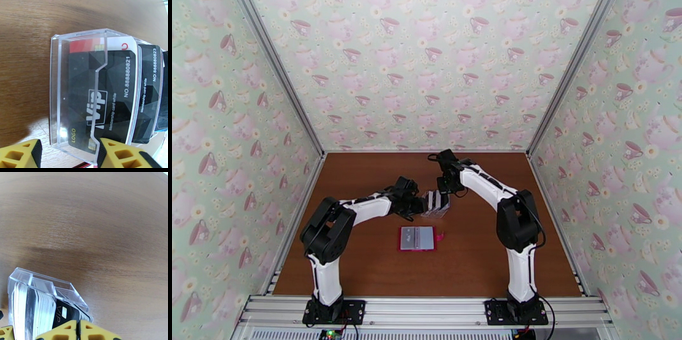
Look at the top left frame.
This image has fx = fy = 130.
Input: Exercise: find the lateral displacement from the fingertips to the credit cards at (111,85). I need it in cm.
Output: Right by 2.3 cm.
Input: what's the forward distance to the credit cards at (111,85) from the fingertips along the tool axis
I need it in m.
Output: 0.008 m.
